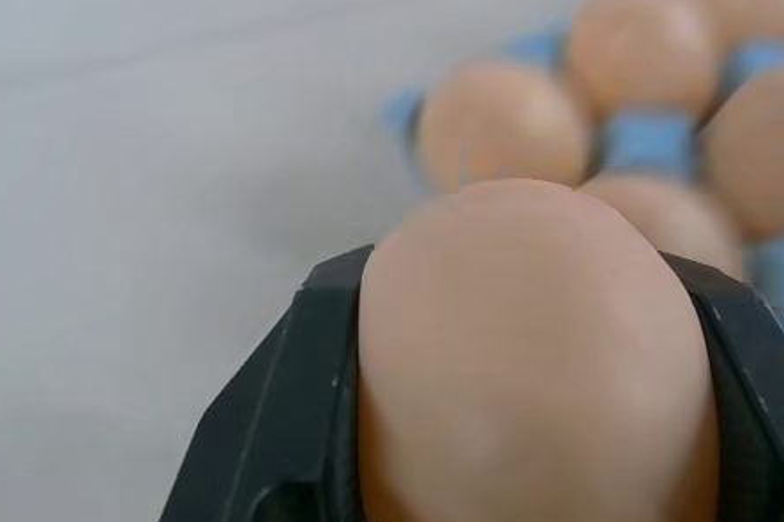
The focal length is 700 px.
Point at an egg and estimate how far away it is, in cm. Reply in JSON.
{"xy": [539, 425], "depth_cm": 6.2}
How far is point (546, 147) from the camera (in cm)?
15.1
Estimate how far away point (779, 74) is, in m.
0.149
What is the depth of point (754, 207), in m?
0.145
